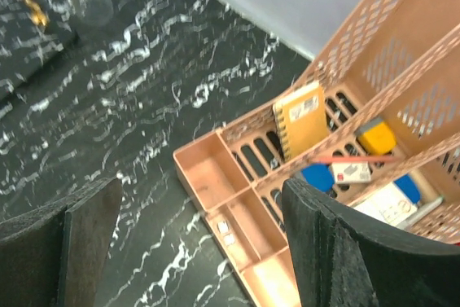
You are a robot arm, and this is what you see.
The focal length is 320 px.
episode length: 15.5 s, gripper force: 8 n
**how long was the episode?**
the episode was 15.5 s long.

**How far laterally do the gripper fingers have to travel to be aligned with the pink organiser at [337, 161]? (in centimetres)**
right by 19.1 centimeters

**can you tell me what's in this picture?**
a robot's or hand-held gripper's dark fingers are over a dark marbled surface with pinkish-tan plastic organisers holding a small notebook and other colourful bits.

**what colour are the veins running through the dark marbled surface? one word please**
white

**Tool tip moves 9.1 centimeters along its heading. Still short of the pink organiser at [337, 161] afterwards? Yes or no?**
yes

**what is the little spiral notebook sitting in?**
it's in one of the pinkish-tan plastic organisers.

